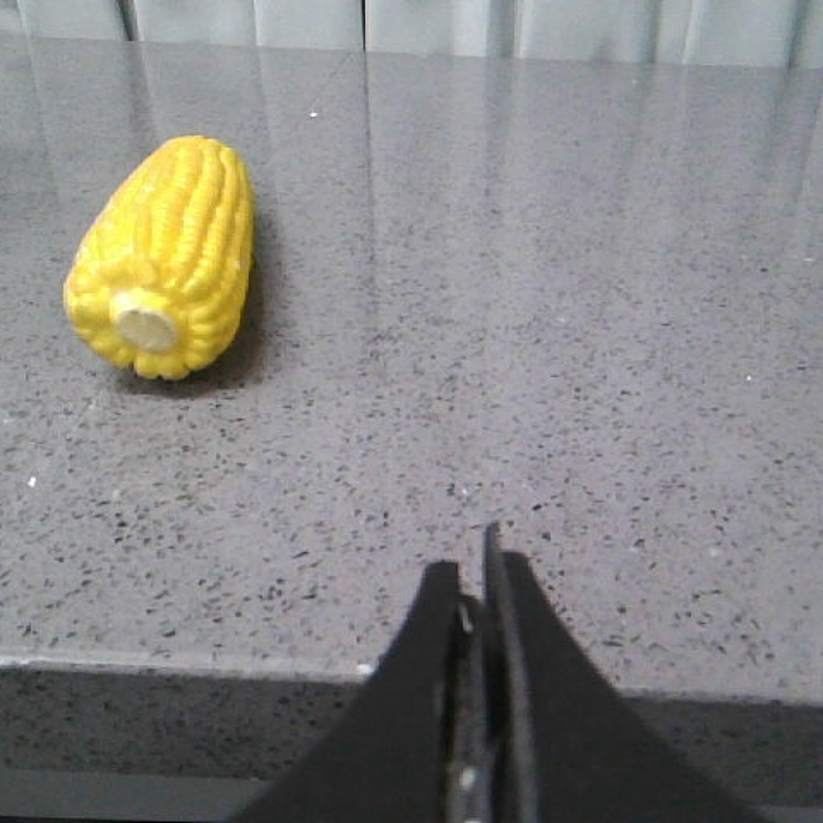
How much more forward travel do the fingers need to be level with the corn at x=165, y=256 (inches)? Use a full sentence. The axial distance from the jaws to the corn at x=165, y=256 is 5.9 in.
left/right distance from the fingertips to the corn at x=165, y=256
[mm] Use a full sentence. The sideways correction needed to align the end effector with the corn at x=165, y=256 is 92 mm to the left.
